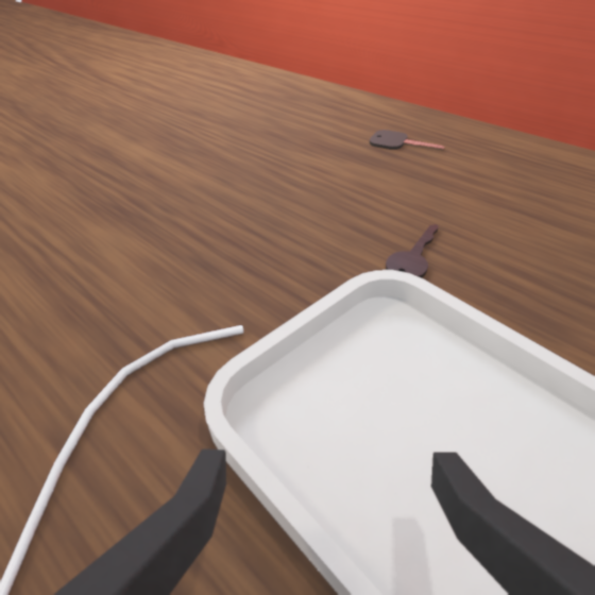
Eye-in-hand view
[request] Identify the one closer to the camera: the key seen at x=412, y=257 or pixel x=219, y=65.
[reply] the key seen at x=412, y=257
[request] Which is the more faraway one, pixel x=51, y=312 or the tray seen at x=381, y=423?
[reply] pixel x=51, y=312
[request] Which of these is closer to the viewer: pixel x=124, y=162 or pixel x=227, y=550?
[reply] pixel x=227, y=550
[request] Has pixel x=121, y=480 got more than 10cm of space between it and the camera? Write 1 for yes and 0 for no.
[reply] 1
